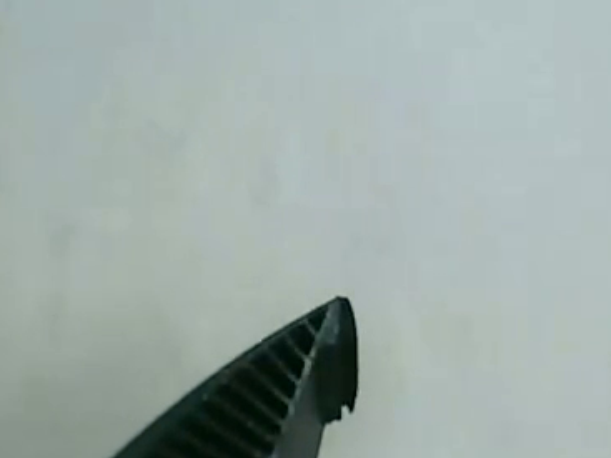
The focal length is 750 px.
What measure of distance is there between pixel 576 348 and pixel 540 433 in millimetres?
28

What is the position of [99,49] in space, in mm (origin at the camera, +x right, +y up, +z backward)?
(-72, 63, -279)

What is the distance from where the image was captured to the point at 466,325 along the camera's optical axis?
0.22 m

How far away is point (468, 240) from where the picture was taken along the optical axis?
0.23 m

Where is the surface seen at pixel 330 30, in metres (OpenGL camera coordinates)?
(0.009, 0.072, -0.276)

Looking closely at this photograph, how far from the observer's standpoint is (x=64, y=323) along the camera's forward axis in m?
0.23

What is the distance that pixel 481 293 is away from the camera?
0.742 feet

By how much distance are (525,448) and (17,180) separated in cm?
17.8

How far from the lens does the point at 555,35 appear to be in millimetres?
269

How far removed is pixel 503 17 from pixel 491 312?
0.387 ft

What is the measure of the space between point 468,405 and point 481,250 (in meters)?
0.05

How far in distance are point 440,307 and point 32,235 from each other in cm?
12.7

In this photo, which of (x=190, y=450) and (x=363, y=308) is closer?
(x=190, y=450)

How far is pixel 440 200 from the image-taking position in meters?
0.24

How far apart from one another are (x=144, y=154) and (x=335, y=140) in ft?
0.21

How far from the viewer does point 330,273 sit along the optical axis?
233 millimetres

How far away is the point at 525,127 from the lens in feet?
0.83

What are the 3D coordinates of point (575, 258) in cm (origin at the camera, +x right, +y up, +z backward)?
(8.5, -0.9, -22.9)

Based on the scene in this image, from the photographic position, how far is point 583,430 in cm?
20.5
